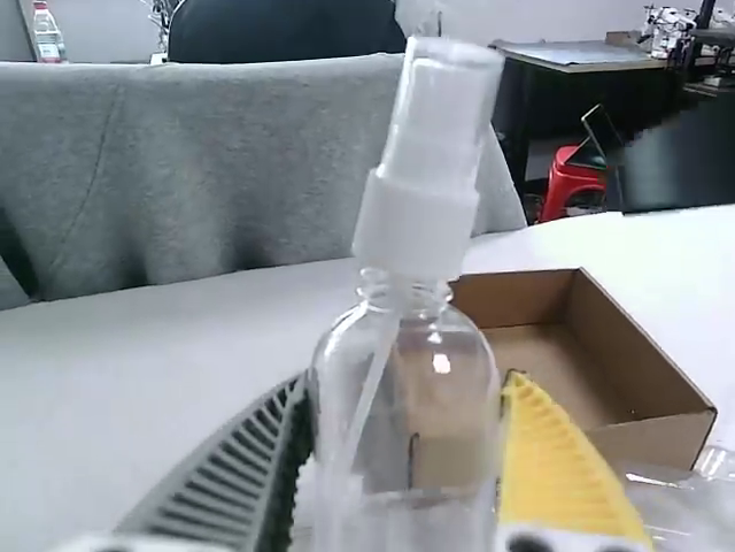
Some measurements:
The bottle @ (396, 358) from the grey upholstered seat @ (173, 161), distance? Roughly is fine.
375 mm
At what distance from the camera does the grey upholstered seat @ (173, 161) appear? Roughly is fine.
421 mm
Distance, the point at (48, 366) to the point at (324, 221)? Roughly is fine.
256 mm
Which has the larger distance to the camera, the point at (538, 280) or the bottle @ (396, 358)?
The point at (538, 280)
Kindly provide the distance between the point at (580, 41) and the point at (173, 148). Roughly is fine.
2116 mm
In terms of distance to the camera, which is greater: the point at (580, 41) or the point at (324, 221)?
The point at (580, 41)
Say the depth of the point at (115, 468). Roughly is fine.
315 mm
